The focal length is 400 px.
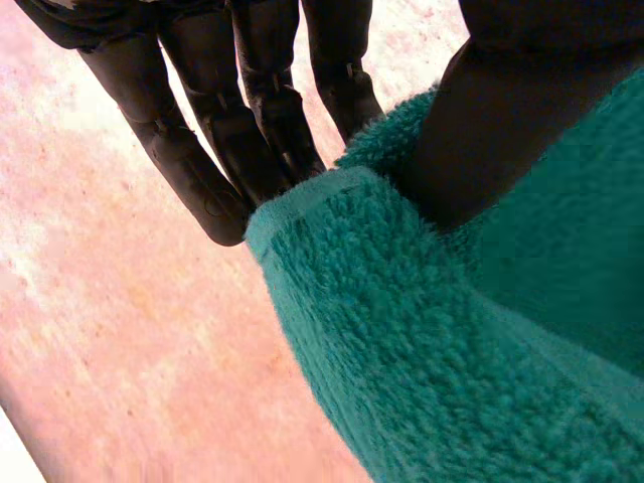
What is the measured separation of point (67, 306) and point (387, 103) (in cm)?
56.3

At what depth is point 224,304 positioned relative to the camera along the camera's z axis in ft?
1.82

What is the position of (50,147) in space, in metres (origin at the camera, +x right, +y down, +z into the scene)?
(-0.407, -0.146, 0.585)

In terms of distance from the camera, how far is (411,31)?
0.66 meters

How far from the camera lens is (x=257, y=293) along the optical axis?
0.56 metres

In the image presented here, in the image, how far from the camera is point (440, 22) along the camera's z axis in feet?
2.18

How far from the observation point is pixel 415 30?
660 millimetres

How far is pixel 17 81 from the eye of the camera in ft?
1.96

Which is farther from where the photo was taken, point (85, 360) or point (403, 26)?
point (403, 26)

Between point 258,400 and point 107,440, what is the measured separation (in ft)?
0.67

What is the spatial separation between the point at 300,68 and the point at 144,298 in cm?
43.2

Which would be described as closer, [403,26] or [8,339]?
[8,339]

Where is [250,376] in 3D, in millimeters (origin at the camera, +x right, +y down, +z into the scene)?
(-100, 181, 541)

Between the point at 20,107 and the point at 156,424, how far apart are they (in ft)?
1.68

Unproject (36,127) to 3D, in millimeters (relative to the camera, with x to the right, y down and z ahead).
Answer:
(-431, -177, 589)

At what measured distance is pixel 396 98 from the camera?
2.073 feet

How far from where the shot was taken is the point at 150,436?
1.718 feet

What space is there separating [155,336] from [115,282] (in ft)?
0.32

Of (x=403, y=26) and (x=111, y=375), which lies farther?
(x=403, y=26)

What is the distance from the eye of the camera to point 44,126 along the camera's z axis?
0.59m

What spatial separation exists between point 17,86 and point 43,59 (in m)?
0.06
